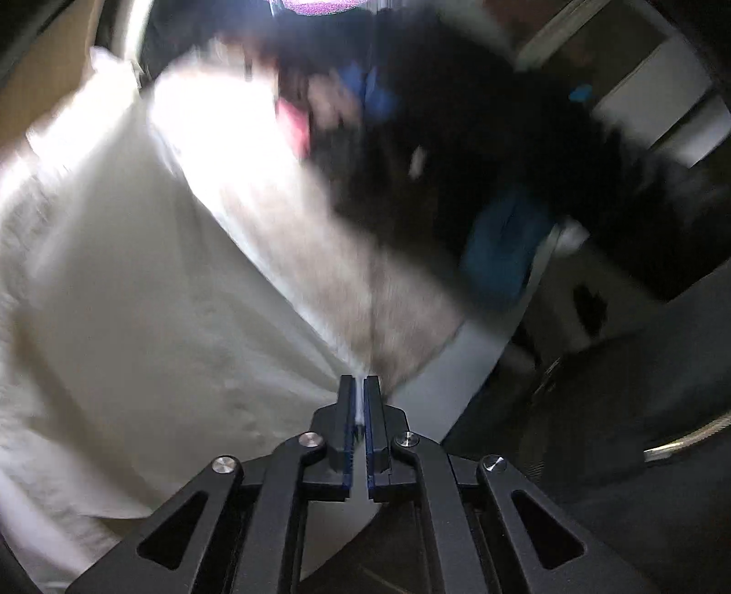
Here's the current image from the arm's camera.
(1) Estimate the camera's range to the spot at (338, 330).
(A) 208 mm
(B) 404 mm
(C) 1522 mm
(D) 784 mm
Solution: A
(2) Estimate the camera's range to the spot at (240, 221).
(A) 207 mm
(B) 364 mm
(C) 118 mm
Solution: A
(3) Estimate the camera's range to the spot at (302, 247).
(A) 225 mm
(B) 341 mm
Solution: A
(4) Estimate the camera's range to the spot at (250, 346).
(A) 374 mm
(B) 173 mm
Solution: B
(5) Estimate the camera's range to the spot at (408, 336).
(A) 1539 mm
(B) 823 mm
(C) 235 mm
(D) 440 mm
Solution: C
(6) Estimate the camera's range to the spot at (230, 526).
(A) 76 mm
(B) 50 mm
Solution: B
